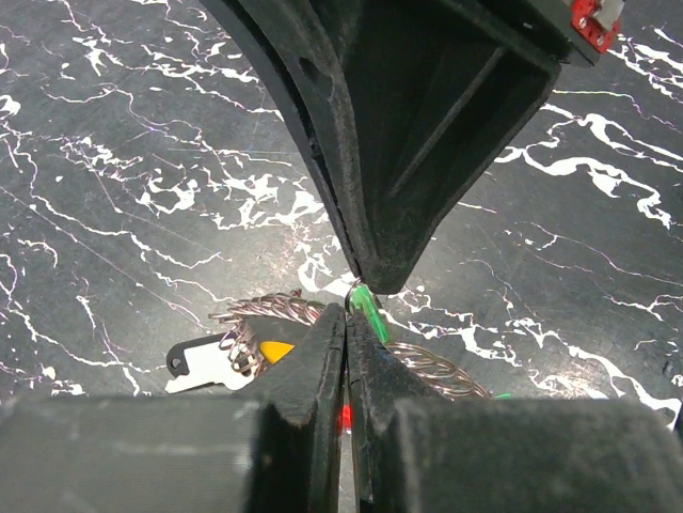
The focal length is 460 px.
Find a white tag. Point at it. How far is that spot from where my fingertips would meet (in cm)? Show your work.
Where the fingertips would meet: at (344, 316), depth ~ 14.9 cm
White tag: at (208, 362), depth ~ 26.1 cm
Forward = object depth - fingertip depth = 26.1 - 14.9 = 11.2 cm
Right of the fingertips ~ -7.9 cm
Down from the fingertips ~ 4.0 cm
Distance = sqrt(forward**2 + right**2 + down**2) = sqrt(11.2**2 + (-7.9)**2 + 4.0**2) = 14.3 cm
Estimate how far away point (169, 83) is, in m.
0.369
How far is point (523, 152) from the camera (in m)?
0.311
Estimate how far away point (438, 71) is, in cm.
11.0
